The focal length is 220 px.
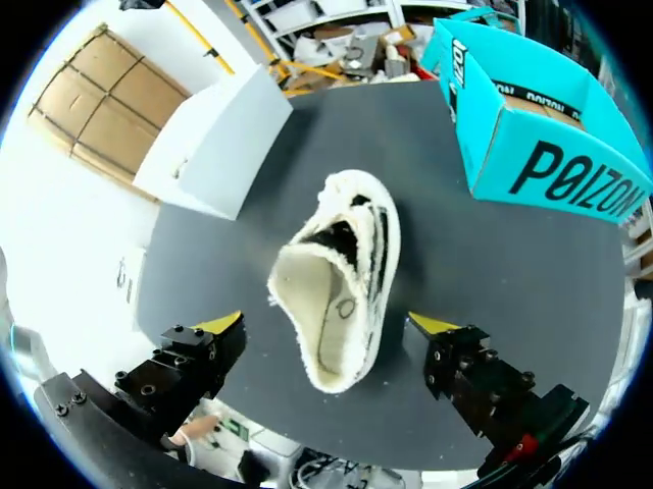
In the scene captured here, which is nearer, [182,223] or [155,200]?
[182,223]

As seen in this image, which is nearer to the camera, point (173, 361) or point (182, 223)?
point (173, 361)

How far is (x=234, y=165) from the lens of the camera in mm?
343

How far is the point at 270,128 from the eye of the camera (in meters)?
0.394

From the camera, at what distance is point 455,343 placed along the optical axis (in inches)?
2.66

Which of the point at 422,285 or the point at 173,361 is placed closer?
the point at 173,361

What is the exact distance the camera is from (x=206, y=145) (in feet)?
0.917

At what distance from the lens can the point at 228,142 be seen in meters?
0.314

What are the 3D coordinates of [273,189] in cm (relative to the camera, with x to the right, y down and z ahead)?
(-9.2, -9.1, 36.4)

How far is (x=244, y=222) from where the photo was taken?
1.206ft

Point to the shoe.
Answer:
(342, 269)

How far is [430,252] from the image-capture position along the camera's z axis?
0.241 metres

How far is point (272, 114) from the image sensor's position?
1.260ft

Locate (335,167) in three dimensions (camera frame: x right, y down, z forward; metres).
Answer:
(0.013, -0.119, 0.331)

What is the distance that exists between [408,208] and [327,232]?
0.134 m

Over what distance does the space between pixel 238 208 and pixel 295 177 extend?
0.407ft

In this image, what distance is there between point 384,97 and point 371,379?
1.552 feet

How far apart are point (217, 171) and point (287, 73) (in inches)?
81.44
